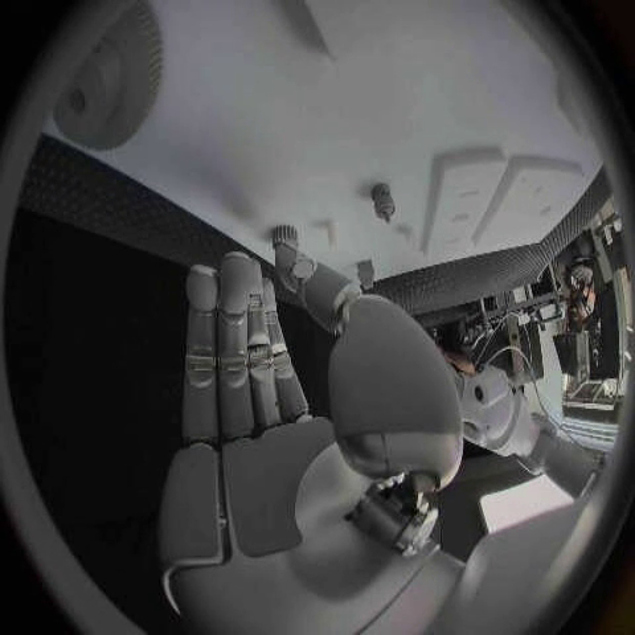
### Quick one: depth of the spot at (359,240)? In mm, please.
158 millimeters

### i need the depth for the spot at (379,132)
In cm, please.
6.8 centimeters

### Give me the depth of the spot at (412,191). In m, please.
0.102 meters

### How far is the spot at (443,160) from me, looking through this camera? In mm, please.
74 millimeters

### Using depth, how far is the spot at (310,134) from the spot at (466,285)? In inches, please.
16.3 inches

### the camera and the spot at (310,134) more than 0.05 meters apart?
Yes

